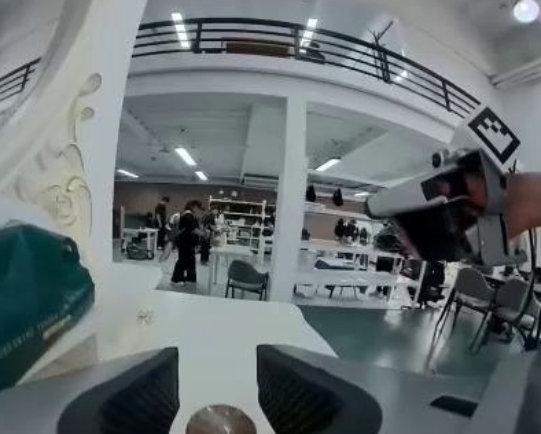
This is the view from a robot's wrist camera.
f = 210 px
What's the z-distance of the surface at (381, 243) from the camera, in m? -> ~2.84 m
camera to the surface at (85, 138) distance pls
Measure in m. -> ~0.23 m
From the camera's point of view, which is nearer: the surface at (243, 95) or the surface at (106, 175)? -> The surface at (106, 175)
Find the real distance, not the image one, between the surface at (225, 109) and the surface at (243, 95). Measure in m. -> ~0.65 m
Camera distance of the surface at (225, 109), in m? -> ~2.70 m
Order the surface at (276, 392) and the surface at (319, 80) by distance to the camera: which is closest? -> The surface at (276, 392)
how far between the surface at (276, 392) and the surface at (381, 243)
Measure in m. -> ~3.17 m
